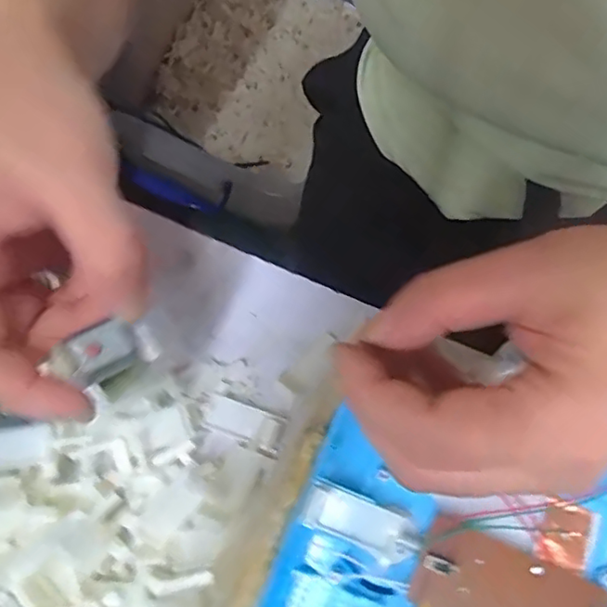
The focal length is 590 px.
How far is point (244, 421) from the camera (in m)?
0.287
